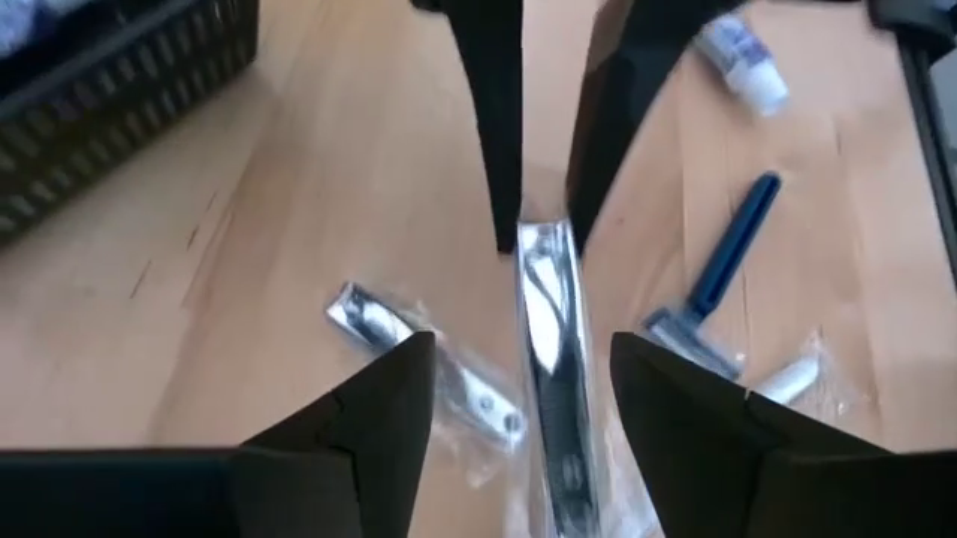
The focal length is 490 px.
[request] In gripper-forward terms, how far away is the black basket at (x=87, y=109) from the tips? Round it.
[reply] 5 centimeters
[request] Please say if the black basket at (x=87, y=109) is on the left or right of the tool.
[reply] left
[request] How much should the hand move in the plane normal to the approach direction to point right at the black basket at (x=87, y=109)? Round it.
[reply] 13 centimeters to the left; 5 centimeters up
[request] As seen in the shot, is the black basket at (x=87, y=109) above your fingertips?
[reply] yes
